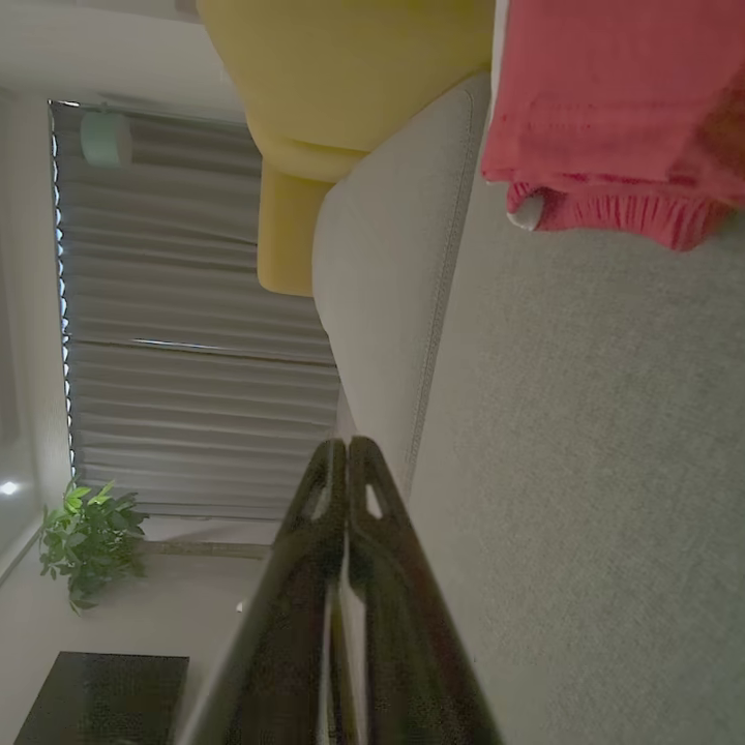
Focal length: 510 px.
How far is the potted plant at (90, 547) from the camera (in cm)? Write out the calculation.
Physical size: about 73.0 cm
Endpoints: (86, 608), (95, 495)
Apparent size = sqrt((95 - 86)^2 + (608 - 495)^2) = 113 px
Depth = focal length * physical size / apparent size = 510 * 73.0 / 113 = 329.5 cm
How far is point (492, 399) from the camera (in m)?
0.28
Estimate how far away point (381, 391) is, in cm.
70.8
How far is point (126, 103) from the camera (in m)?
3.08
